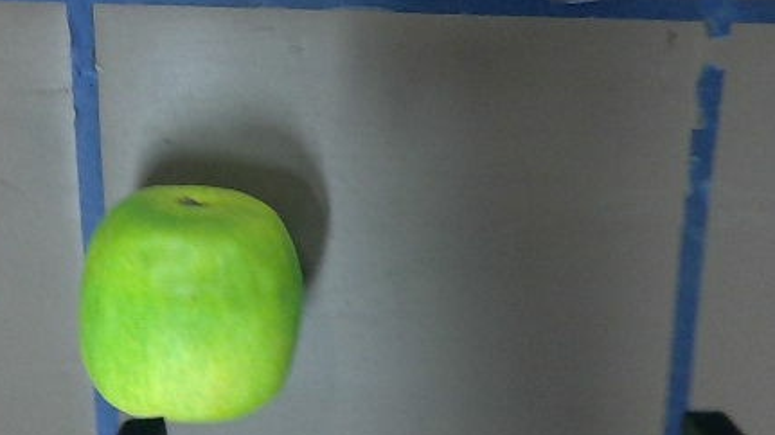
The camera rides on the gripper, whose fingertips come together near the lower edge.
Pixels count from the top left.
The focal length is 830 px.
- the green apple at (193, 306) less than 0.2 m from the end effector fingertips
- Yes
